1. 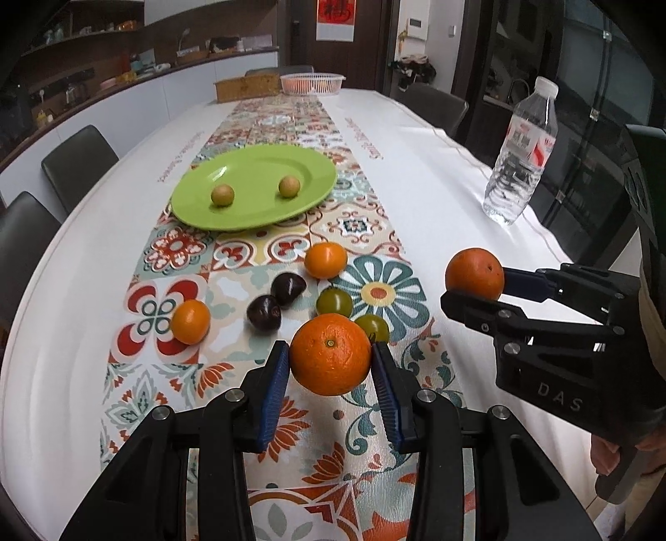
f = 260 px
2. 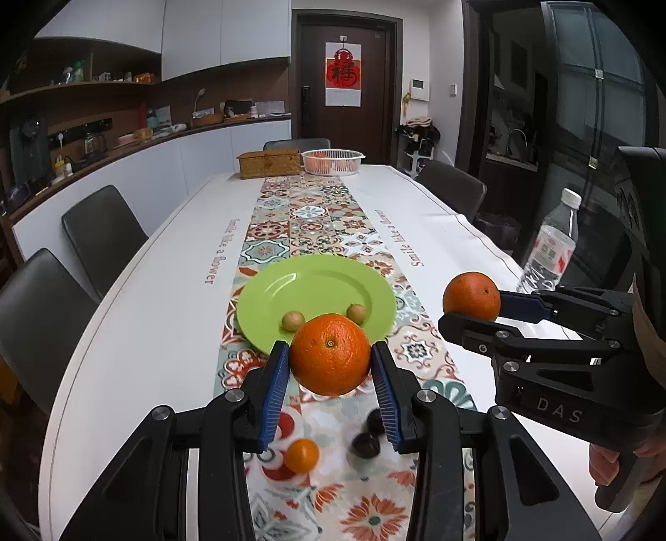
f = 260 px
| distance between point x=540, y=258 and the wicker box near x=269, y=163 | 95.7 centimetres |
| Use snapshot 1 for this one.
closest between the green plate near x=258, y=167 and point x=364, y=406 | Point x=364, y=406 |
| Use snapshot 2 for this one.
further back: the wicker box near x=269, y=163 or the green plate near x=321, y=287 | The wicker box |
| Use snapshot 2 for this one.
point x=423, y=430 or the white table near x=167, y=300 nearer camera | Point x=423, y=430 |
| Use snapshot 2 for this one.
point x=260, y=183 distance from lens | 88.4 centimetres |
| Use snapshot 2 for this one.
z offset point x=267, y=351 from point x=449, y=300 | 12.7 centimetres |
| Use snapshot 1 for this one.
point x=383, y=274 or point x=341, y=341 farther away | Point x=383, y=274 |
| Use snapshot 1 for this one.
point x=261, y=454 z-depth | 13.1 centimetres |
